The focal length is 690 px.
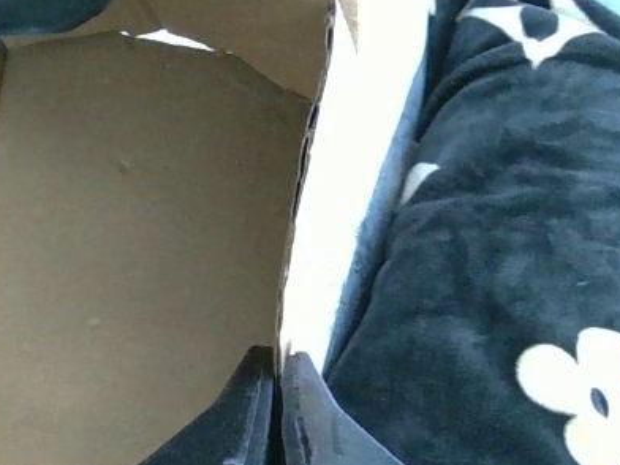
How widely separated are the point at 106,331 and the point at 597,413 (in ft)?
1.21

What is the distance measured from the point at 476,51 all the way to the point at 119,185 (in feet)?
1.51

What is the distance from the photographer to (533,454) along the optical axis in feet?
1.44

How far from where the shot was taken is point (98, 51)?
0.586 feet

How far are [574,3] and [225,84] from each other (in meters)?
0.49

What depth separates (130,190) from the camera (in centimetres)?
17.9

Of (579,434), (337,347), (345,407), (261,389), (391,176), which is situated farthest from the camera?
(391,176)

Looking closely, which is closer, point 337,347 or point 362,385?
point 362,385

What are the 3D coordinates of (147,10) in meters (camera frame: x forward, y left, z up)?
(0.163, 0.038, 0.052)

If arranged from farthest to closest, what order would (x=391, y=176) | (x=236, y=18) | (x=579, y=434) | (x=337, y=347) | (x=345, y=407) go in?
(x=391, y=176) → (x=337, y=347) → (x=345, y=407) → (x=579, y=434) → (x=236, y=18)

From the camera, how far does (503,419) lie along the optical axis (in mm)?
449

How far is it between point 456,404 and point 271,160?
1.098ft

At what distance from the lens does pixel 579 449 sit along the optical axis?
439 millimetres

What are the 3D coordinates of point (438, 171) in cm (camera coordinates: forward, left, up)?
(53.9, -9.9, 4.6)

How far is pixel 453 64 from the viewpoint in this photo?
1.945ft

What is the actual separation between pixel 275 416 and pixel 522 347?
386mm

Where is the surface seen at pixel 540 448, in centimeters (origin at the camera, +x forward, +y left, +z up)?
(44.1, -14.9, -14.0)

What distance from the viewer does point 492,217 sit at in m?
0.49

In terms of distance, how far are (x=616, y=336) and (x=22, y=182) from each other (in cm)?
40.6

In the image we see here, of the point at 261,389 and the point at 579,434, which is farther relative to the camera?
the point at 579,434

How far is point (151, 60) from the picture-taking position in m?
0.18

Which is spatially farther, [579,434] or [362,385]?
[362,385]

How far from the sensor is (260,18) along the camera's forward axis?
0.510ft
